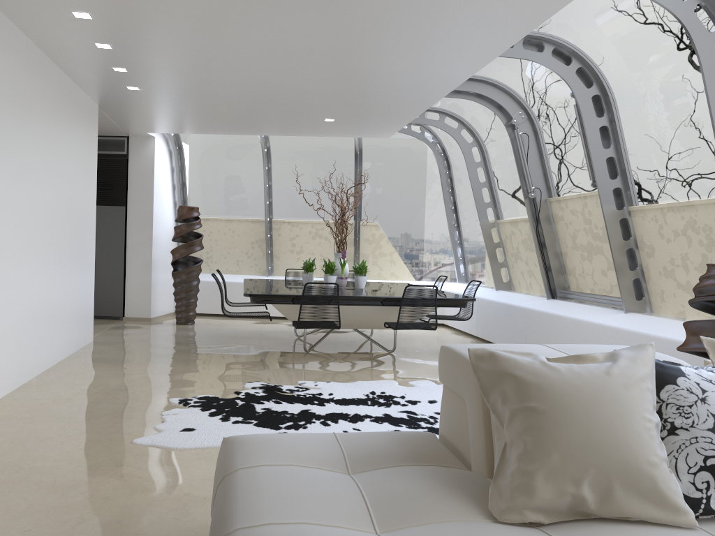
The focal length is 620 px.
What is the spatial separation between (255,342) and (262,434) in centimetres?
565

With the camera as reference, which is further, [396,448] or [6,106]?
[6,106]

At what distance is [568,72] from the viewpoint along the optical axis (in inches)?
225

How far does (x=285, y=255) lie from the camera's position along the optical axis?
36.0 feet

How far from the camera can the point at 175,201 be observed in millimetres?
10662

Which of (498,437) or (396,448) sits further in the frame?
(396,448)

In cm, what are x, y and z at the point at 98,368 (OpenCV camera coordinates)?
(-252, 98, 603)

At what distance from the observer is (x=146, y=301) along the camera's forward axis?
977 centimetres

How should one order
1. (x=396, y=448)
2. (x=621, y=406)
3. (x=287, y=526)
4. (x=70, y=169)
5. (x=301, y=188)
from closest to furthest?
(x=287, y=526) → (x=621, y=406) → (x=396, y=448) → (x=70, y=169) → (x=301, y=188)

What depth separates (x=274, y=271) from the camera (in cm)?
1109

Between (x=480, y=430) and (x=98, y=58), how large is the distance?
5090mm

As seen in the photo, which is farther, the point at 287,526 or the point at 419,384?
the point at 419,384

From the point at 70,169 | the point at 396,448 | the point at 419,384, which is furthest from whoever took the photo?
the point at 70,169

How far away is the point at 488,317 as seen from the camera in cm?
853

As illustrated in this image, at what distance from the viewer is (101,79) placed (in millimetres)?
6358

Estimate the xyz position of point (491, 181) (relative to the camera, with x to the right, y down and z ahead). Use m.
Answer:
(1.91, -1.23, 8.81)

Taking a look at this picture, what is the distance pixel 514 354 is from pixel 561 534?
1.86ft

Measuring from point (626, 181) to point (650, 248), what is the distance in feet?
2.18

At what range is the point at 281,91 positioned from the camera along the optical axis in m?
6.62

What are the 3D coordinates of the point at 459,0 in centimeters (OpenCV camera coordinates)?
(67, -176, 407)

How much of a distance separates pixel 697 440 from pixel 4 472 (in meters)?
3.25

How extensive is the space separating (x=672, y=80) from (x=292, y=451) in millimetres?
4441

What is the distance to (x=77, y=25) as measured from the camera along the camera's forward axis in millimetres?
4799
